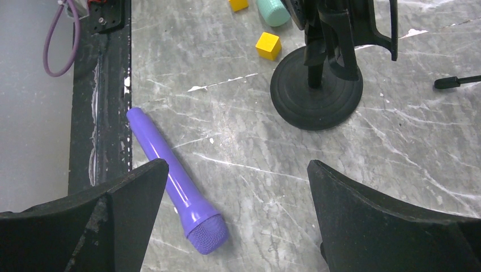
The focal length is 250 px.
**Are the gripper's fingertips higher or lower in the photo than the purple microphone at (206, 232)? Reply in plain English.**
The gripper's fingertips are higher in the photo.

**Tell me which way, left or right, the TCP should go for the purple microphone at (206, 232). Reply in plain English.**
The purple microphone at (206, 232) lies to the gripper's left.

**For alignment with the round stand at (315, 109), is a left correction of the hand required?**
no

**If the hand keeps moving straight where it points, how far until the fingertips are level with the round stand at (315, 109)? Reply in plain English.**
The round stand at (315, 109) lies ahead of the gripper tips, along the gripper axis, by 5.5 in.

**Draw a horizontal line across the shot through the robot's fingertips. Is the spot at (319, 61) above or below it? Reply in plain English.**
In the shot, the spot at (319, 61) is above the robot's fingertips.

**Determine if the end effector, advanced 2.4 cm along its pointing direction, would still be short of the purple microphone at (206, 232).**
no

